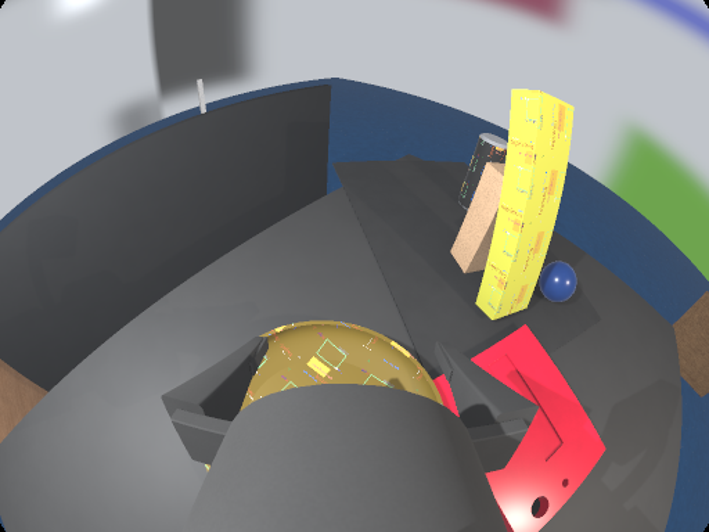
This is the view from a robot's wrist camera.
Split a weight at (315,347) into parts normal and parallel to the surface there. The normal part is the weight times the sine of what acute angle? 62°
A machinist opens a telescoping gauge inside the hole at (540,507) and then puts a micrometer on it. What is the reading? 22 mm
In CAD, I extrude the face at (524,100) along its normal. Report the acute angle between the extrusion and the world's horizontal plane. 0°
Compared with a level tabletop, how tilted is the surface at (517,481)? 0°
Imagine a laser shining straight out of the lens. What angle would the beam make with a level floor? 47°
